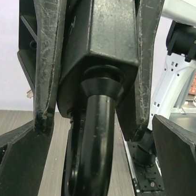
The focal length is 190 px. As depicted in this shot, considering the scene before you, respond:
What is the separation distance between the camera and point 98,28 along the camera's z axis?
0.205ft

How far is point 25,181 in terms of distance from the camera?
0.098 metres

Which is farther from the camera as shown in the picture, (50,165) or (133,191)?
(50,165)

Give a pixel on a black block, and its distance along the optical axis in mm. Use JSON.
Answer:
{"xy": [105, 23], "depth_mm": 64}

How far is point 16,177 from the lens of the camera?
0.089m

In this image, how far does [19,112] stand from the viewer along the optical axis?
0.722 m

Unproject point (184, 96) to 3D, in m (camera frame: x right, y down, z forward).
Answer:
(0.380, -0.006, 0.808)

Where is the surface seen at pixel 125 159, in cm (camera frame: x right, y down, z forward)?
(8.4, 18.8, 57.5)

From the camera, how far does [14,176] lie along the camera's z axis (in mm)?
86

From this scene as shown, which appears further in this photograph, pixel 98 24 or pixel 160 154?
pixel 160 154

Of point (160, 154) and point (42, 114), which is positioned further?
point (160, 154)

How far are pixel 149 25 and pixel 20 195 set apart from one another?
3.95 inches

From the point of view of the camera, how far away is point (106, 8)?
6.6cm

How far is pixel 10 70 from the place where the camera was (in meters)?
0.707

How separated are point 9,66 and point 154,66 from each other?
1.844ft

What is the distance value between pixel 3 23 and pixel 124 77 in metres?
0.678

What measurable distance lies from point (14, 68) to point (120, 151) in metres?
0.483

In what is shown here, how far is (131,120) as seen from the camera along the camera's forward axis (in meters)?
0.074
